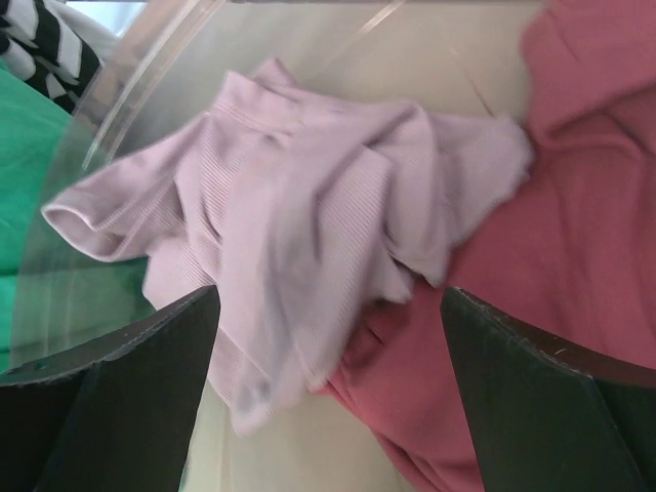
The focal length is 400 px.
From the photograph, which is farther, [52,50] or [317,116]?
[52,50]

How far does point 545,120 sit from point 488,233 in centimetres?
5.5

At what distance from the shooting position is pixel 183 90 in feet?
1.180

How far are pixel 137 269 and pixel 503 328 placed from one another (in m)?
0.247

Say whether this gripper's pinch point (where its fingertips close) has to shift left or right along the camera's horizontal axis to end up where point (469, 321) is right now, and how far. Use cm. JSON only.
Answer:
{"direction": "right", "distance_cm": 4.3}

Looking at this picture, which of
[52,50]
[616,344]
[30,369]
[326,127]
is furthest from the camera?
[52,50]

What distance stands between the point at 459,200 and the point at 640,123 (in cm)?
7.6

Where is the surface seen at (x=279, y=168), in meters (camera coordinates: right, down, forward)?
(-0.024, -0.036, 0.181)

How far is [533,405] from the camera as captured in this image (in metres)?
0.083

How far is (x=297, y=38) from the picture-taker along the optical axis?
0.314 metres

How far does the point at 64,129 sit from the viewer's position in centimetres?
23.9

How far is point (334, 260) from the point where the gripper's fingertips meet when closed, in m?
0.020

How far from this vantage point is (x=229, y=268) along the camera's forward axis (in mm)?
195

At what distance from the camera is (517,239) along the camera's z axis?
184mm

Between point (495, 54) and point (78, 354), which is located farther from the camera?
point (495, 54)

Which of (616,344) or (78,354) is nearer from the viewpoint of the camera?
(78,354)

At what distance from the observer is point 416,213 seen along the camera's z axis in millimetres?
173

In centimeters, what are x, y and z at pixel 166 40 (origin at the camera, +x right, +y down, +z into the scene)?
(-9.2, -11.6, 22.1)

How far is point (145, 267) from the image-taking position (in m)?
0.278

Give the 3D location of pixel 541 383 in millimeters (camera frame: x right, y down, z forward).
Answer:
(42, 27, 80)

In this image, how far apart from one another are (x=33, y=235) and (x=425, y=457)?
240 millimetres

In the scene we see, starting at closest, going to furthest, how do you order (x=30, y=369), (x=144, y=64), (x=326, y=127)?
(x=30, y=369) → (x=326, y=127) → (x=144, y=64)

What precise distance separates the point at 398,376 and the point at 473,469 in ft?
0.153

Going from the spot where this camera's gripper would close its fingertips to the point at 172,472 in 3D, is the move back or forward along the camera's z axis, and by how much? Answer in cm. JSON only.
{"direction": "back", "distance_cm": 4.1}

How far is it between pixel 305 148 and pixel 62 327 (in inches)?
6.96

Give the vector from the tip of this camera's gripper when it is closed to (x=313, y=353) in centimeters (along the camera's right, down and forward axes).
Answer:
(-0.7, 2.6, 1.4)

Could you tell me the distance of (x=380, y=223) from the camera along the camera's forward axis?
167mm
